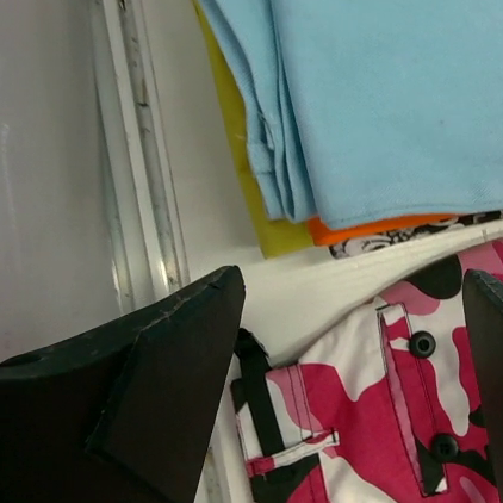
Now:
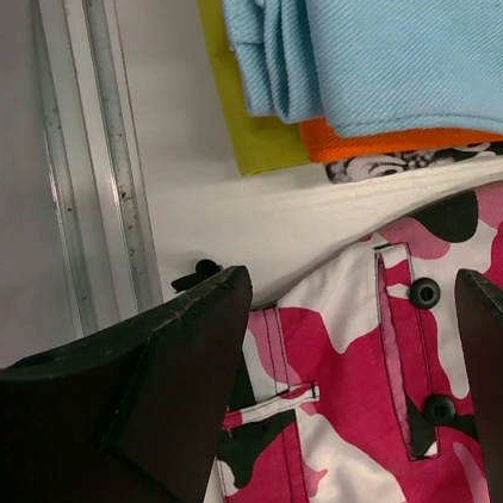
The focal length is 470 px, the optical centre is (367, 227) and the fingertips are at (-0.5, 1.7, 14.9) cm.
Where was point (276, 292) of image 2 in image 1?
[297, 351]
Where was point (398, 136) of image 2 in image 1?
[375, 224]
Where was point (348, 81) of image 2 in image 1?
[333, 192]
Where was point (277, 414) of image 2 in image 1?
[303, 458]
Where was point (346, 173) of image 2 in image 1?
[344, 251]
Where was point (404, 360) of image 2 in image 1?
[410, 404]
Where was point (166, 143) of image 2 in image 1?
[204, 236]
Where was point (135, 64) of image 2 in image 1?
[180, 179]
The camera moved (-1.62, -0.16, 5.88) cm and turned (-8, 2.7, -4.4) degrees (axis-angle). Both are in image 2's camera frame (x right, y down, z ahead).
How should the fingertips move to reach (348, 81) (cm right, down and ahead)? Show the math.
In image 1: (333, 192)
Lens distortion: small
Corrected for the turn = (333, 192) rotated by (8, -2.7, 4.4) degrees = (315, 121)
Parallax in y = 121 - 81 = 40 px
Pixels from centre = 121 - 227 = -106 px
Depth = (focal length * move down - pixels from centre * move ahead) / parallax = (470 * (-0.16) - (-106) * 5.88) / 40 = (-75.2 - (-623.28)) / 40 = 548.08 / 40 = 13.7 cm
Right of the camera = (x - centre x) * depth / focal length = (348 - 367) * 13.7 / 470 = -0.6 cm
Down from the camera = (y - centre y) * depth / focal length = (81 - 227) * 13.7 / 470 = -4.3 cm
Offset = (right, down, depth) - fingertips = (-0.6, -4.3, 13.7) - (-0.5, 1.7, 14.9) = (-0.1, -6.0, -1.2) cm
Between the fingers? no
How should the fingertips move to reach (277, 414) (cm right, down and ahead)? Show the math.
In image 1: (303, 458)
Lens distortion: small
Corrected for the turn = (303, 458) rotated by (8, -2.7, 4.4) degrees = (270, 377)
Parallax in y = 377 - 414 = -37 px
Pixels from centre = 377 - 227 = 150 px
Depth = (focal length * move down - pixels from centre * move ahead) / parallax = (470 * (-0.16) - 150 * 5.88) / (-37) = (-75.2 - 882) / (-37) = -957.2 / (-37) = 25.9 cm
Right of the camera = (x - centre x) * depth / focal length = (277 - 367) * 25.9 / 470 = -5.0 cm
Down from the camera = (y - centre y) * depth / focal length = (414 - 227) * 25.9 / 470 = 10.3 cm
Offset = (right, down, depth) - fingertips = (-5.0, 10.3, 25.9) - (-0.5, 1.7, 14.9) = (-4.5, 8.6, 11.0) cm
Between the fingers? no
